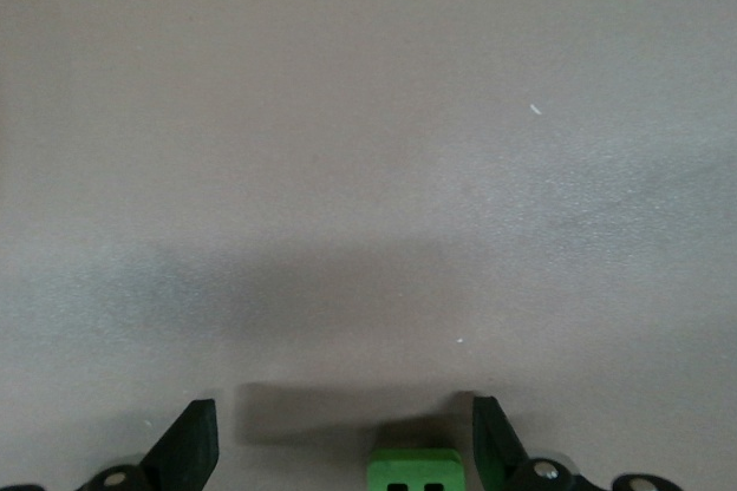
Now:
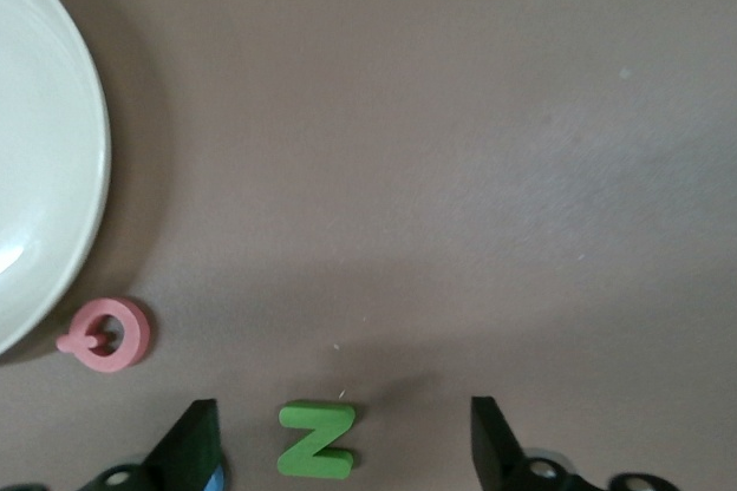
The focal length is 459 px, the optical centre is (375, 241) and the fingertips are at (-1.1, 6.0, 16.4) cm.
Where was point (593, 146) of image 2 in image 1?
[487, 200]
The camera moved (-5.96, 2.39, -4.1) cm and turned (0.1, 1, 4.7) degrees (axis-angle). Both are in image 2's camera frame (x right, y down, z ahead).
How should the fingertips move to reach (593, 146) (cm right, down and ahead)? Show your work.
Match in image 1: (487, 200)
Lens distortion: small
Without the rotation = (487, 200) rotated by (-0.1, -1, -4.7) degrees = (475, 192)
Shift in x = 475 - 593 = -118 px
Pixels from centre = 475 - 375 = 100 px
Depth = (focal length × move right - pixels from centre × move ahead) / shift = (459 × (-5.96) - 100 × (-4.1)) / (-118) = (-2735.64 - (-410)) / (-118) = -2325.64 / (-118) = 19.7 cm
Right of the camera = (x - centre x) × depth / focal length = (593 - 375) × 19.7 / 459 = 9.4 cm
Down from the camera = (y - centre y) × depth / focal length = (146 - 241) × 19.7 / 459 = -4.1 cm
Offset = (right, down, depth) - fingertips = (9.4, -4.1, 19.7) - (-1.1, 6.0, 16.4) = (10.5, -10.1, 3.3) cm
Between the fingers? no
